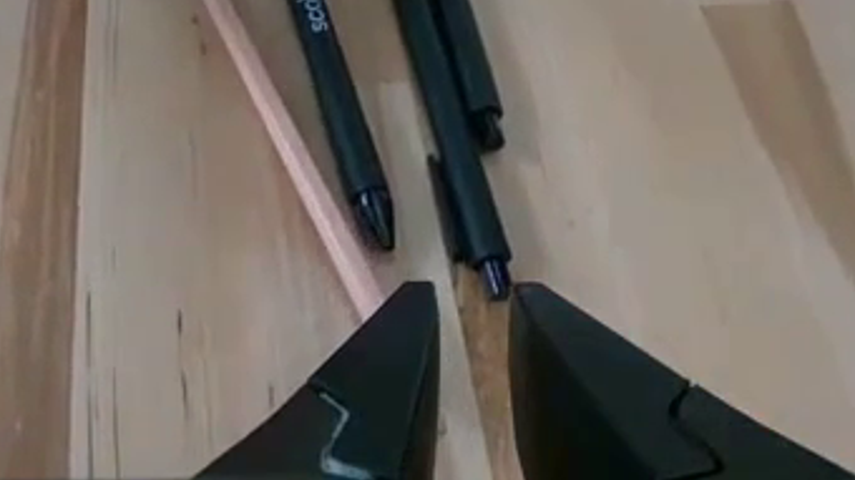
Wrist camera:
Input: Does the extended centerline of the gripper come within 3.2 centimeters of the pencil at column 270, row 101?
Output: no
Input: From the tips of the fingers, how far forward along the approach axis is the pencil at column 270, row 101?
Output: Approx. 0.112 meters.
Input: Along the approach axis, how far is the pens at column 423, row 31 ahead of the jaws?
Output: Looks like 0.131 meters.
